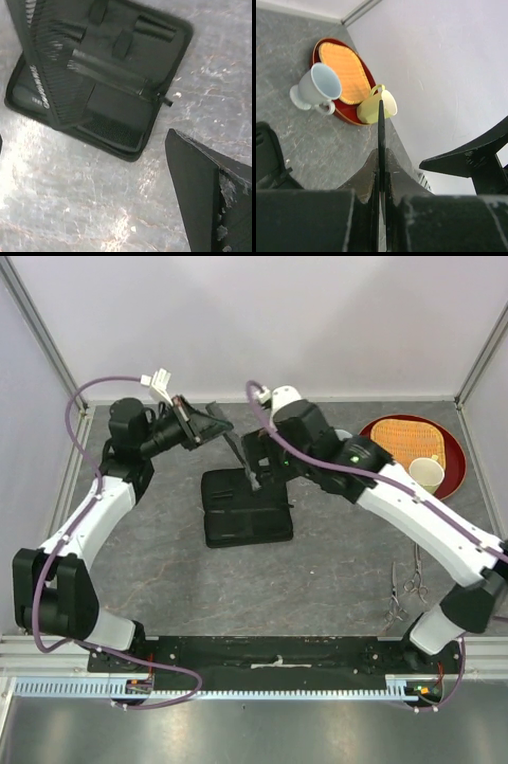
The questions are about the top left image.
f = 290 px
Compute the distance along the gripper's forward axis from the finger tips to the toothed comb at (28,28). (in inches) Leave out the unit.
2.4

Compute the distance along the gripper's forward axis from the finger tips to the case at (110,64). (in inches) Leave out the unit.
9.1

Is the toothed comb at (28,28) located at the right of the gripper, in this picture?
No

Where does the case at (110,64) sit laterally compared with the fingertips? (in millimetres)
right 38

